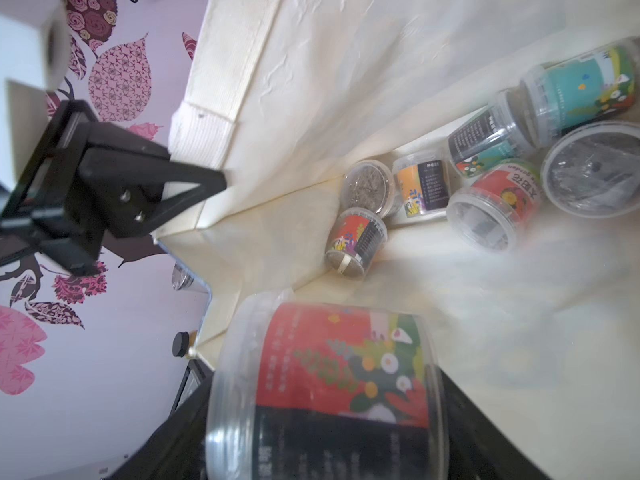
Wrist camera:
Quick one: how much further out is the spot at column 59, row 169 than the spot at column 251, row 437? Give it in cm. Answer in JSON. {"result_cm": 9.6}
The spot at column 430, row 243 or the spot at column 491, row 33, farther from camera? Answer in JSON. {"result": "spot at column 430, row 243"}
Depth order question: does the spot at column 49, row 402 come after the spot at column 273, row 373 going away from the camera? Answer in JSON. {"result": true}
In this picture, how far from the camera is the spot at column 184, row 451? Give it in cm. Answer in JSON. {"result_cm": 6.9}
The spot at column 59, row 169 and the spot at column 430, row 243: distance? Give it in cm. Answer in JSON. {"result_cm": 34.1}
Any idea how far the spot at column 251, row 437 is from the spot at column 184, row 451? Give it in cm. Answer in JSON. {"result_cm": 1.8}
